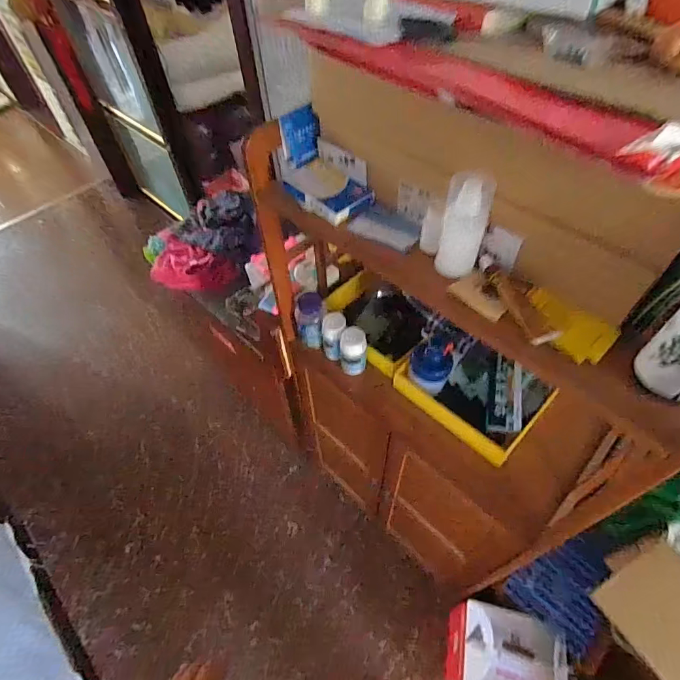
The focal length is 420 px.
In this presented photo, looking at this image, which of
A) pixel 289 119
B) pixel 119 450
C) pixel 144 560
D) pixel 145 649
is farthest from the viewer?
pixel 119 450

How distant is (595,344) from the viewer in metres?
0.418

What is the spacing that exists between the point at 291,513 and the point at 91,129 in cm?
234.4

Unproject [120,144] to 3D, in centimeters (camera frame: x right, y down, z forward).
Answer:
(-125.8, -112.0, 236.2)

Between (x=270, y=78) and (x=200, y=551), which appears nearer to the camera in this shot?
(x=270, y=78)

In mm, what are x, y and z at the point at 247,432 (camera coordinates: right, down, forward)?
(-361, 362, 1640)

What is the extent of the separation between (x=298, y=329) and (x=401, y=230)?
0.392 meters

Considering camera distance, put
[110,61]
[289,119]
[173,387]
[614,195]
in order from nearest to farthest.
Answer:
[614,195]
[289,119]
[173,387]
[110,61]

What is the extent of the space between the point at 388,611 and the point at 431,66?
1.395 m

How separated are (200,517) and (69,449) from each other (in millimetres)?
581

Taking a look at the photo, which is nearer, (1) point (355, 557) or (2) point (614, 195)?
(2) point (614, 195)

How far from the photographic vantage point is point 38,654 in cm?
110.9

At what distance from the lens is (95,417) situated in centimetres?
169.2

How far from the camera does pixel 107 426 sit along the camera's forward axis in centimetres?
169.7

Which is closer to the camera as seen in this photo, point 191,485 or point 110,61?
point 191,485

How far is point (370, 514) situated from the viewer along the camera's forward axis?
1.388 metres

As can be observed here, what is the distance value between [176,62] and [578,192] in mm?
1923

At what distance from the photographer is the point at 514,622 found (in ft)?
3.339

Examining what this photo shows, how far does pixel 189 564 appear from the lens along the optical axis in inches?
55.45

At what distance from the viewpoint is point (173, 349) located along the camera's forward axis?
1.923 meters

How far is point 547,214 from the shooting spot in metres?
0.429

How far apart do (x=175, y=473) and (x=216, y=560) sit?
0.393m

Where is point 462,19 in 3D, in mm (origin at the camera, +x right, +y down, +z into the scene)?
(119, -313, 405)
